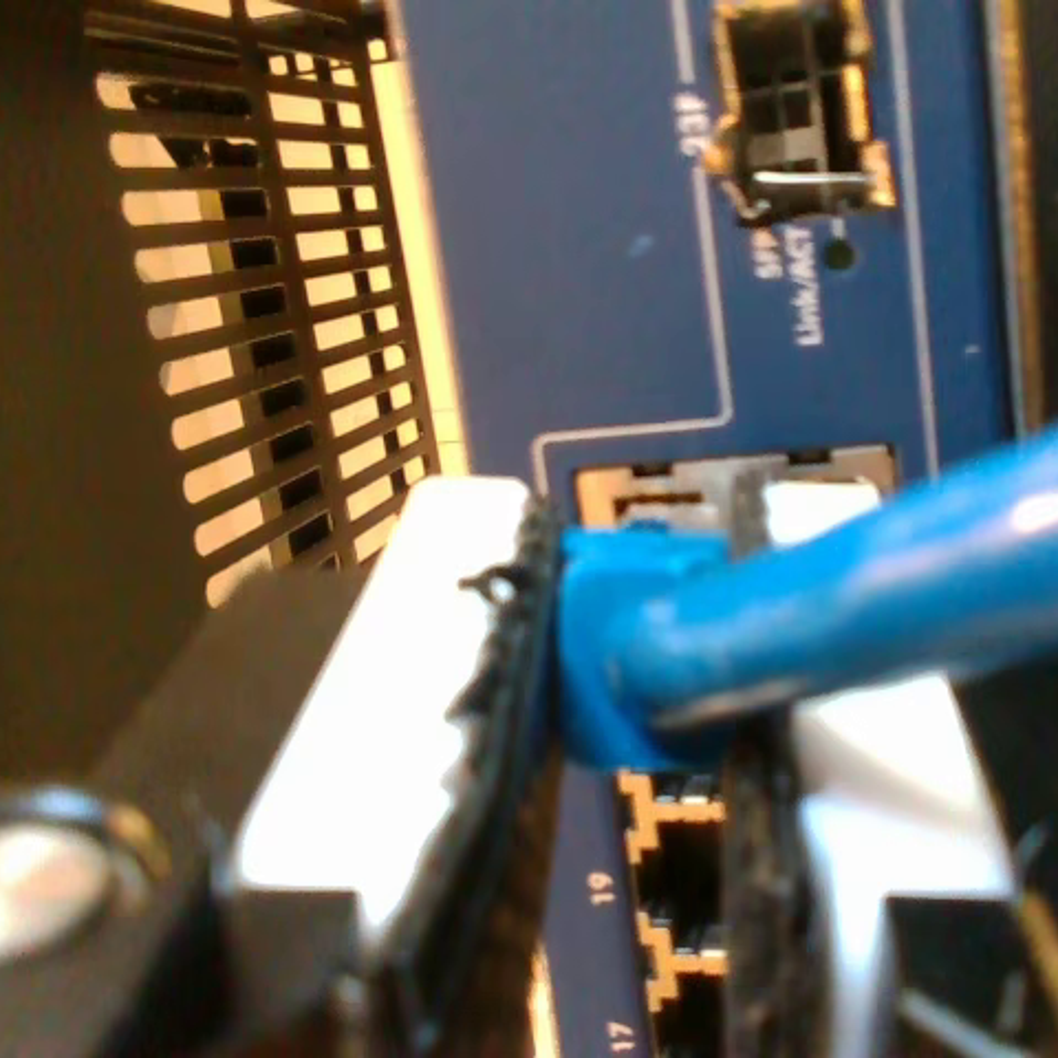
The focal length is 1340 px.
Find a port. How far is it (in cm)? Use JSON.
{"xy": [794, 153], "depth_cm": 10.0}
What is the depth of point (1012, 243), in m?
0.09
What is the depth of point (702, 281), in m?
0.10
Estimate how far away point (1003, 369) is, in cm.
10.2
